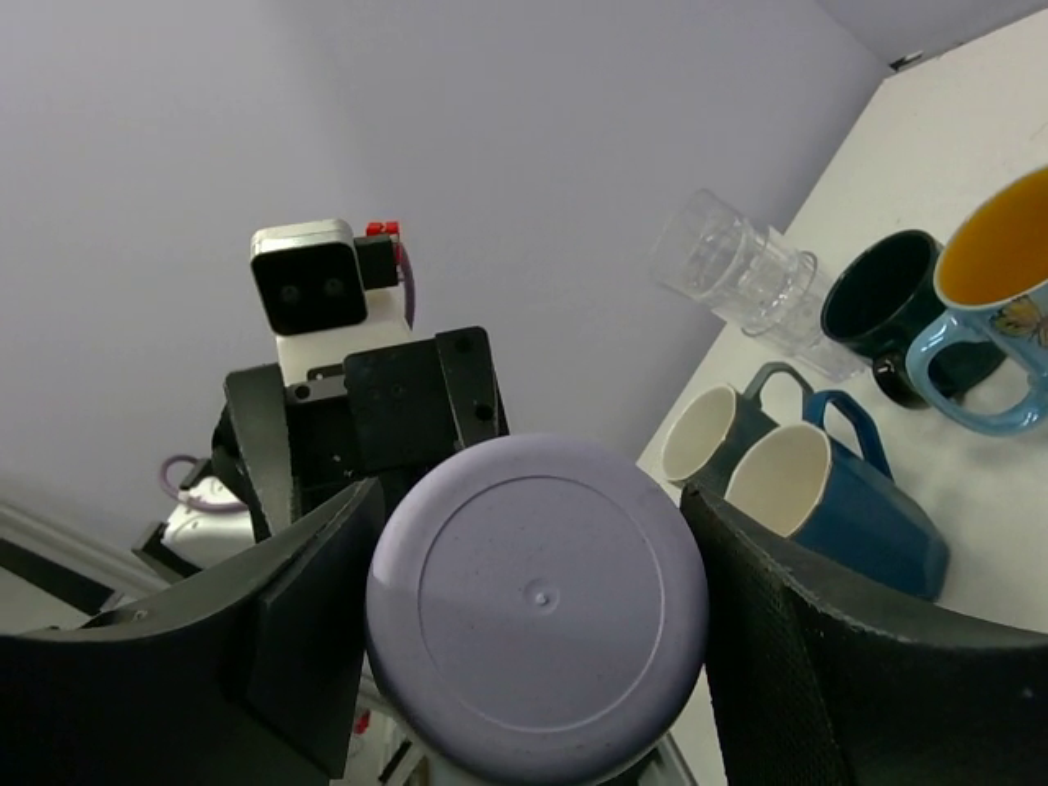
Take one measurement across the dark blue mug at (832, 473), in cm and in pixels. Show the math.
Physical size ≈ 10.4 cm
Edges: (763, 439), (932, 524)
Size in pixels = √((932 - 763)² + (524 - 439)²) = 189 px
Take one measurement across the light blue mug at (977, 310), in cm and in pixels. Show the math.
Physical size ≈ 11.8 cm
Edges: (977, 210), (977, 431)
Size in pixels = 431 - 210 = 221 px
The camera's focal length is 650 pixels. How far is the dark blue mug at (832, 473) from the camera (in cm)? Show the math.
Distance from the camera = focal length · physical size / size in pixels = 650 · 10.4 / 189 = 35.8 cm
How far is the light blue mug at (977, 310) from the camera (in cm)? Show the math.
Distance from the camera = focal length · physical size / size in pixels = 650 · 11.8 / 221 = 34.7 cm
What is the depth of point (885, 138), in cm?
69.4
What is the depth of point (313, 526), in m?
0.11
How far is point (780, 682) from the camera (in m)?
0.08
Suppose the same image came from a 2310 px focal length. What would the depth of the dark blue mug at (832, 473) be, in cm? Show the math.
Distance from the camera = focal length · physical size / size in pixels = 2310 · 10.4 / 189 = 127.1 cm
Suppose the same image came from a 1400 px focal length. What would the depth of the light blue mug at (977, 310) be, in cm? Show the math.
Distance from the camera = focal length · physical size / size in pixels = 1400 · 11.8 / 221 = 74.8 cm
